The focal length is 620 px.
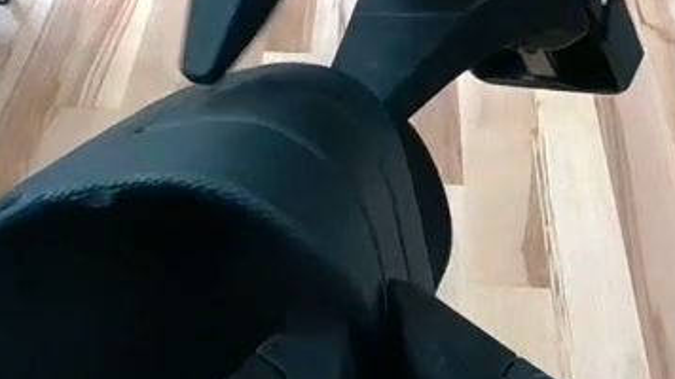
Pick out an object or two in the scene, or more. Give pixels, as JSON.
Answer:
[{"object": "slide", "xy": [182, 292]}]

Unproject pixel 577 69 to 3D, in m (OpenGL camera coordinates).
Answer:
(0.069, 0.035, -0.180)

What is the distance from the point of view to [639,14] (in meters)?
0.47

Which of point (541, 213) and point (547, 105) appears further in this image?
point (547, 105)

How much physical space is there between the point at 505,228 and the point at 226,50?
281 millimetres

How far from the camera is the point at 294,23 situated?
461 millimetres

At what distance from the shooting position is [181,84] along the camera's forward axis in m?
0.43

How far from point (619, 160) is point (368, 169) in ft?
1.08

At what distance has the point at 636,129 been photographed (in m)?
0.41

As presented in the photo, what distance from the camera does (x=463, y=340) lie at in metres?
0.08

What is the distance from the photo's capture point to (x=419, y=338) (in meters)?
0.08

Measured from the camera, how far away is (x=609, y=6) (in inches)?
6.93

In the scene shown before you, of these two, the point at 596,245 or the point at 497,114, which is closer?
the point at 596,245

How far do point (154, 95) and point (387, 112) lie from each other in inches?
12.65

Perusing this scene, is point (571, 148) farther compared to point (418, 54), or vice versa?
point (571, 148)

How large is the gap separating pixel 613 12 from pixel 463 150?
0.729 ft

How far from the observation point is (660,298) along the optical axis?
34.5cm

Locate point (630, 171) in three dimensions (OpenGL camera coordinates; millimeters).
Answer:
(185, 11, -392)
